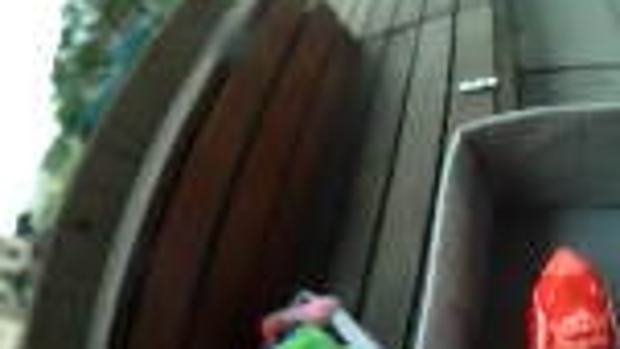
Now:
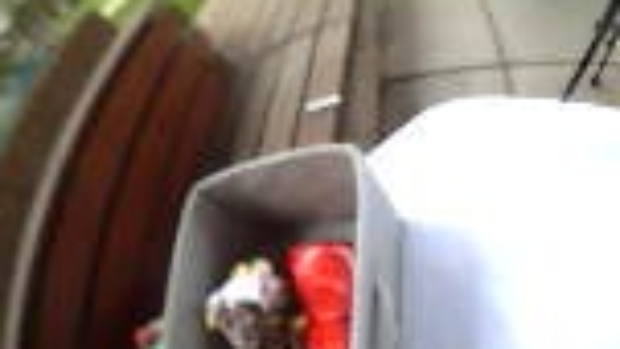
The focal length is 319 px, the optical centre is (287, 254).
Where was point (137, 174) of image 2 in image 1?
[261, 147]
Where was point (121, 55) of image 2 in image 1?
[245, 20]
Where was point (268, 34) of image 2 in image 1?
[394, 16]
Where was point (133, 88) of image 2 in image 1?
[259, 54]
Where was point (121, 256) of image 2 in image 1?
[238, 236]
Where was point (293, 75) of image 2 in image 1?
[434, 55]
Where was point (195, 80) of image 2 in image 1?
[326, 49]
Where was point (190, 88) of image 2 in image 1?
[323, 56]
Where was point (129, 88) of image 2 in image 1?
[254, 53]
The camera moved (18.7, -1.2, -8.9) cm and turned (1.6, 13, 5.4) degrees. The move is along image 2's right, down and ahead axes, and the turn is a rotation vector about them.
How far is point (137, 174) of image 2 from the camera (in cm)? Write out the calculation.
Same point in image 1: (261, 147)
Lens distortion: too large to triangulate
Depth by eye ≈ 99.7 cm
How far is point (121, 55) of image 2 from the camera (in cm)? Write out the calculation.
Same point in image 1: (245, 20)
Lens distortion: too large to triangulate
Depth by eye ≈ 92.7 cm
